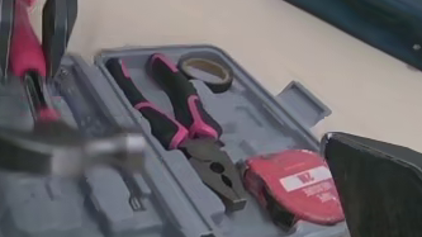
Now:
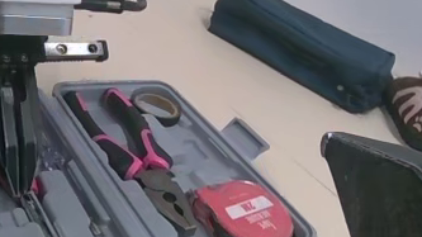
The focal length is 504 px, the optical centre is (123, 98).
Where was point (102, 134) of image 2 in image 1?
[144, 102]
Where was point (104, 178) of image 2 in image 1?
[146, 148]
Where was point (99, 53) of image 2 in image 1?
moved
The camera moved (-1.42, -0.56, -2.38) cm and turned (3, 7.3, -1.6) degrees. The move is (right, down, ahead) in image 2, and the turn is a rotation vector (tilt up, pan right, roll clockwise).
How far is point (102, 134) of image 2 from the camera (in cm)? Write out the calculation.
In image 1: (144, 102)
Lens distortion: small
With the camera's turn undone = (144, 102) rotated by (-3, -7.3, 1.6) degrees = (79, 128)
Disparity in x = 79 - 102 = -23 px
Pixels from centre = 79 - 123 = -44 px
Depth = (focal length * move right - pixels from centre * move ahead) / disparity = (504 * (-1.42) - (-44) * (-2.38)) / (-23) = (-715.68 - 104.72) / (-23) = -820.4 / (-23) = 35.7 cm
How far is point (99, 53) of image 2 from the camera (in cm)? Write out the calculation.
In image 1: it moved, so can't triangulate
Estimated depth: about 35.2 cm
